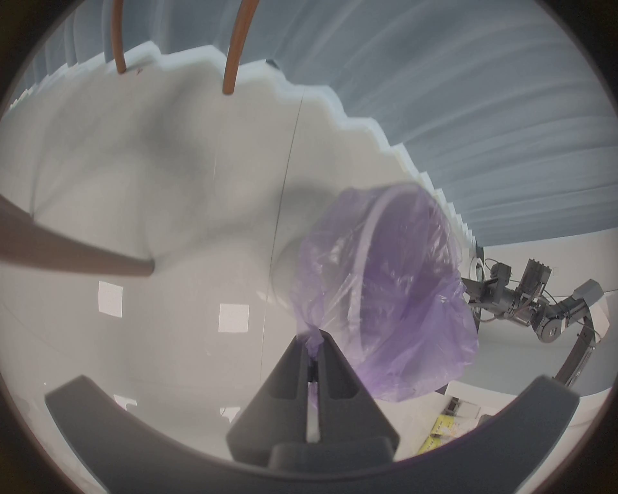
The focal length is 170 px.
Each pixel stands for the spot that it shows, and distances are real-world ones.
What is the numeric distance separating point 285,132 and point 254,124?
77 mm

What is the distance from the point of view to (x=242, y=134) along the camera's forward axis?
0.986 feet

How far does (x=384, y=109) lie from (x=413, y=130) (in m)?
0.123

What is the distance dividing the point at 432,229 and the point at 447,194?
3.080 ft

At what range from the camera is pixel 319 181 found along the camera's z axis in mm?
390

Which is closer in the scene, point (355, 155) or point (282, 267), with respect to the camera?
point (282, 267)

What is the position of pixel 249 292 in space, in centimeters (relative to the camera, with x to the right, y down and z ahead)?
(-10.8, 8.3, 29.1)

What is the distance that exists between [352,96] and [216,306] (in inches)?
24.75

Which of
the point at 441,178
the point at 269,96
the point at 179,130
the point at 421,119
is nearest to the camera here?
the point at 179,130

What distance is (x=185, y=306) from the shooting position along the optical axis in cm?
23.5

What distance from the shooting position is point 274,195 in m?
0.330

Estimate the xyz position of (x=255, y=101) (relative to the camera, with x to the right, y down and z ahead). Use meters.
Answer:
(-0.131, -0.359, 0.316)

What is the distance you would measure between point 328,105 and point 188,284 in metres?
0.615

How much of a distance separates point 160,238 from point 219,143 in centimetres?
21.4

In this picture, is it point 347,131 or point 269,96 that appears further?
point 347,131

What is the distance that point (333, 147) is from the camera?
42.5 centimetres

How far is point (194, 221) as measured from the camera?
252 mm

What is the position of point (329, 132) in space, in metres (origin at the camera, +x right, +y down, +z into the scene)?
(0.063, -0.338, 0.424)

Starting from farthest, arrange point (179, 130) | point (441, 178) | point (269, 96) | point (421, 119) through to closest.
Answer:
point (441, 178), point (421, 119), point (269, 96), point (179, 130)

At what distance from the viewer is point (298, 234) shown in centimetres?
35.2

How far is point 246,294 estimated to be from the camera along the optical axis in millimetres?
288

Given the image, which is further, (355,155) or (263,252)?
(355,155)

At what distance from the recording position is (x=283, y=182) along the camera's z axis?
1.120ft
